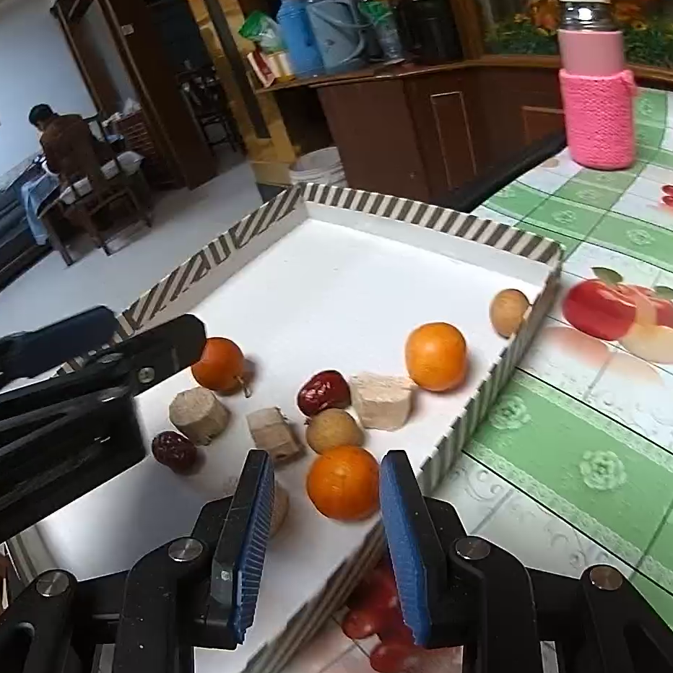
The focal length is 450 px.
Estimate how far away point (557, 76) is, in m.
0.944
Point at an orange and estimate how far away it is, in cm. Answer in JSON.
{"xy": [345, 476], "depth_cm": 17.7}
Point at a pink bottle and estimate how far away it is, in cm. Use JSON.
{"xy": [598, 88], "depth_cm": 30.1}
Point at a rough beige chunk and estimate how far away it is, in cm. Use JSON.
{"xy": [381, 401], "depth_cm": 20.7}
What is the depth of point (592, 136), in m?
0.342
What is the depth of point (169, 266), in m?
2.366
